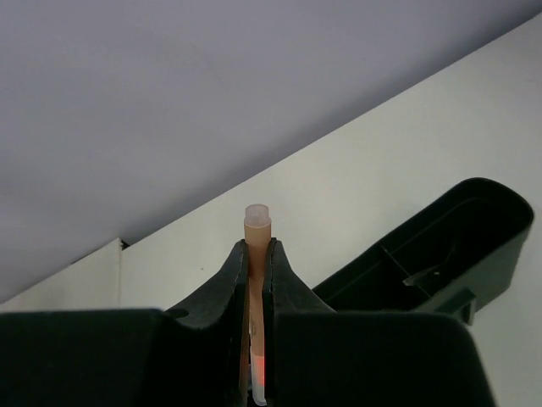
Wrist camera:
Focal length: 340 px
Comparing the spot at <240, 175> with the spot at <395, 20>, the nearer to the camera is the spot at <395, 20>.
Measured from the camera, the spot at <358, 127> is 446mm away.
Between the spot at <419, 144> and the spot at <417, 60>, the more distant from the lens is the spot at <417, 60>.
